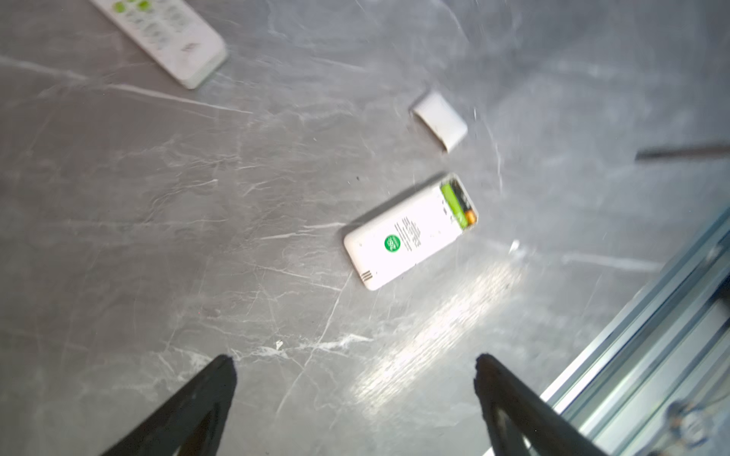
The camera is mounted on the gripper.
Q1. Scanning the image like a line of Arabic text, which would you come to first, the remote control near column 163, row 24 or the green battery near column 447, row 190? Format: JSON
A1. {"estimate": "the green battery"}

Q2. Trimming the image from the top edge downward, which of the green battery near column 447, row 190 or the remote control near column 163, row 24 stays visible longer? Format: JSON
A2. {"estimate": "the green battery"}

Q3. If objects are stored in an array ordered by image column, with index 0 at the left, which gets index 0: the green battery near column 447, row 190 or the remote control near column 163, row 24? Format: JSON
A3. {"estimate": "the remote control"}

